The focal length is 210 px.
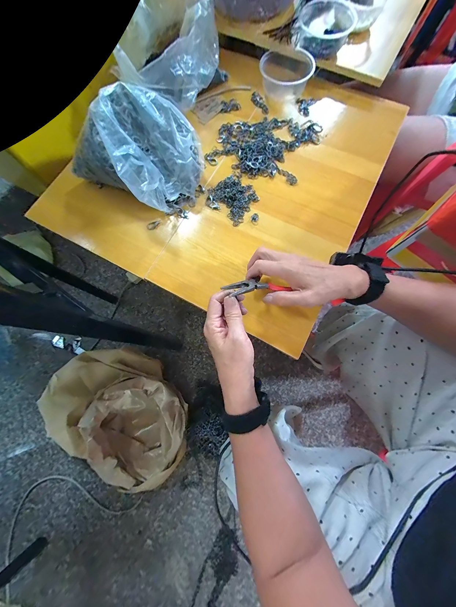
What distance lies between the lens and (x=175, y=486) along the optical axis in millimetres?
721

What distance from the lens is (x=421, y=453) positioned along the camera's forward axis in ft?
1.182

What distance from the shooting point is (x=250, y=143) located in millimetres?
443

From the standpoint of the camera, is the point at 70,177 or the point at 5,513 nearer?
the point at 70,177

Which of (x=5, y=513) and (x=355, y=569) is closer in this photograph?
(x=355, y=569)

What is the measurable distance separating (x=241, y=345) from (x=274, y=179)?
1.145ft

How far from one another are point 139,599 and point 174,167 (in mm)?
1201

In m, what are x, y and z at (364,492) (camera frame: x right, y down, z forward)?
(0.224, 0.309, 0.347)

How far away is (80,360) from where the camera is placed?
700 mm

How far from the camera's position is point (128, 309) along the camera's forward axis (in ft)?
2.936

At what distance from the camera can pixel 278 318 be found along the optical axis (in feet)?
1.152

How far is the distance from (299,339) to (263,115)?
0.493 meters

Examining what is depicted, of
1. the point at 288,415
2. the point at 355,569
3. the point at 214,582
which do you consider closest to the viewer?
the point at 355,569

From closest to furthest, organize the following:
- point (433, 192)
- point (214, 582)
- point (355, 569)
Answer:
point (355, 569)
point (433, 192)
point (214, 582)

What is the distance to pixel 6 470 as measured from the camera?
0.747 m

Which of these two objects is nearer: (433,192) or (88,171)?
(88,171)

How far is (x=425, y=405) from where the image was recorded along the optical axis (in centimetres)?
36.0

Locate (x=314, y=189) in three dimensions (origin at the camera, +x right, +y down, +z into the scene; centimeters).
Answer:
(16.7, -21.9, 40.8)

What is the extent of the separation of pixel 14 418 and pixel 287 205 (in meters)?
1.168

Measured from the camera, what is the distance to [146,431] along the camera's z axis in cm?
76.5

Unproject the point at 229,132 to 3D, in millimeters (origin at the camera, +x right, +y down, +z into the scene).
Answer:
(3, -367, 455)

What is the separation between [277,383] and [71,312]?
691 mm

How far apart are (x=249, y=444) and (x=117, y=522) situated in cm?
80.1
